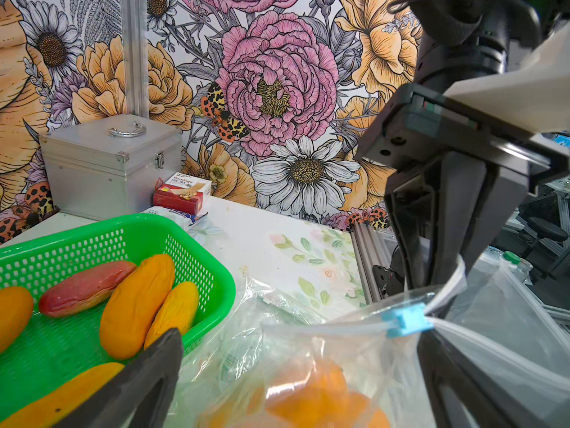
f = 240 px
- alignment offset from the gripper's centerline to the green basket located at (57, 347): Left by 13 inches; down by 9 inches
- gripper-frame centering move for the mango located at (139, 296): Left by 9 inches; down by 7 inches
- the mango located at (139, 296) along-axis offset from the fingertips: 8 inches
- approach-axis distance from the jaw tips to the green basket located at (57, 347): 6 inches
